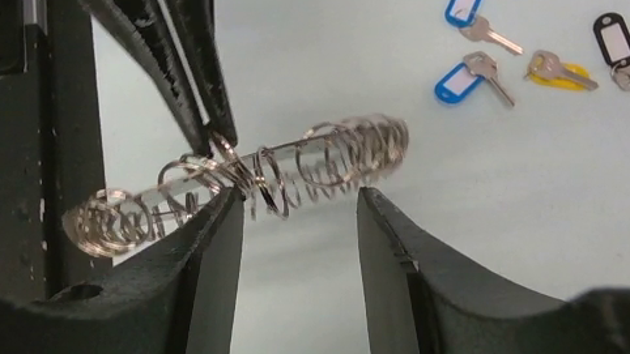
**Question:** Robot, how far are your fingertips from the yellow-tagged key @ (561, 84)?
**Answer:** 32.1 centimetres.

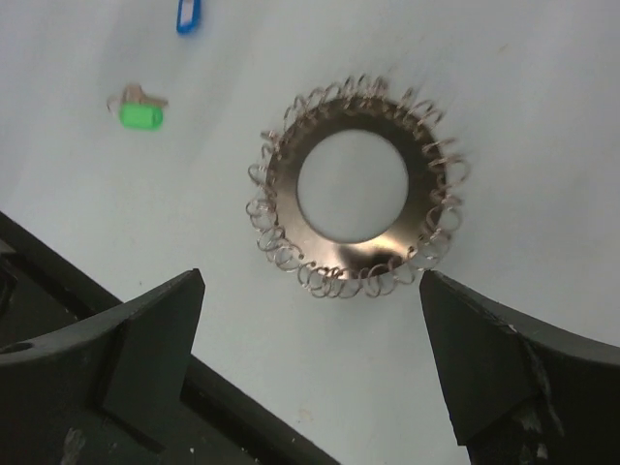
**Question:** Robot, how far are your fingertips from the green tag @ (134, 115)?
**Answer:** 28.6 centimetres.

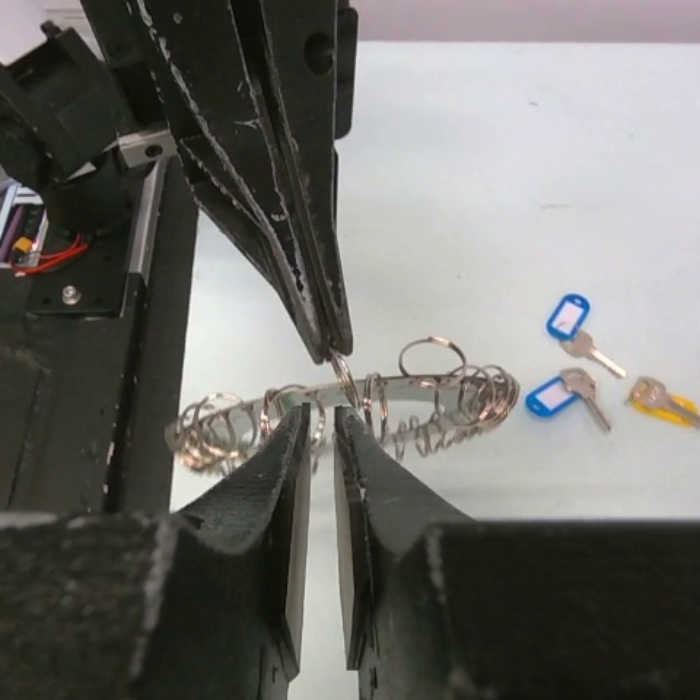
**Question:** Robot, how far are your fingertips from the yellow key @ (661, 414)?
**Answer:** 35.3 centimetres.

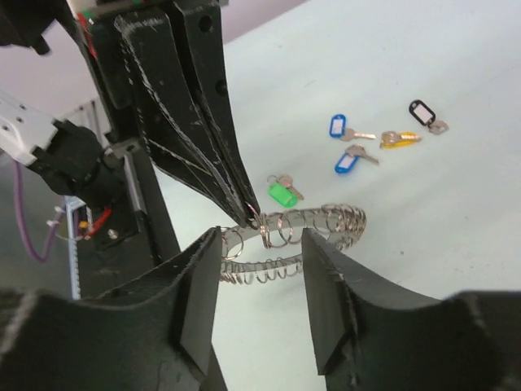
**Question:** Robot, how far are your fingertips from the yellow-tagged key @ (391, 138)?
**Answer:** 36.7 centimetres.

